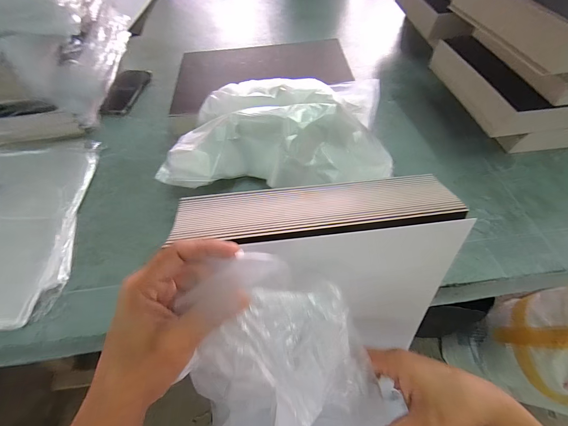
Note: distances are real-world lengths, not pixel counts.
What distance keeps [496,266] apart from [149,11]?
1.324m

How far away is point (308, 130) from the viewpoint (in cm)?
44.0

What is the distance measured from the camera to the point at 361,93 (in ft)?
1.709

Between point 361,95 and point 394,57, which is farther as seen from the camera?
point 394,57

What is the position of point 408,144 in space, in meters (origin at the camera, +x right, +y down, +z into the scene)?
(0.256, -0.141, 0.568)

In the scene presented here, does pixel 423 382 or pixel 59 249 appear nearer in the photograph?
pixel 423 382

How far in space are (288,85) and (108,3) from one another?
60.2 cm

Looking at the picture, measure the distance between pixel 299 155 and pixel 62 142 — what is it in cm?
51.0

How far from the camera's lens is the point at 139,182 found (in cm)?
51.4

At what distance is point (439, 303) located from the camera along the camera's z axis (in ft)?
1.444

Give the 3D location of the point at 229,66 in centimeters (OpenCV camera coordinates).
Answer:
(-12.7, -33.9, 63.5)

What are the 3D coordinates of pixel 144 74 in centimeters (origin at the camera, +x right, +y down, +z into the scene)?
(-38.3, -38.1, 75.8)

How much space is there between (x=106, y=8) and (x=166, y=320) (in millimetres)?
847

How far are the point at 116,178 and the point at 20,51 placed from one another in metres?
0.260

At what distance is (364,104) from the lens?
52.8 cm

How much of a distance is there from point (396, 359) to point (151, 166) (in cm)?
50.9

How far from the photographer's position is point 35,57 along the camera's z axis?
1.646 feet

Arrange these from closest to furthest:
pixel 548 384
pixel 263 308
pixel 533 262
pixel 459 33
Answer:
pixel 263 308 < pixel 533 262 < pixel 459 33 < pixel 548 384

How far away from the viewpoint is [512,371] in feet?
2.777

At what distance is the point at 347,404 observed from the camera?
0.758ft

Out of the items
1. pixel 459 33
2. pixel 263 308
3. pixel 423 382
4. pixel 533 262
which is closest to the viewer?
pixel 263 308

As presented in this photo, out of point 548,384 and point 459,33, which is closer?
point 459,33

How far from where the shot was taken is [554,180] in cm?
50.2
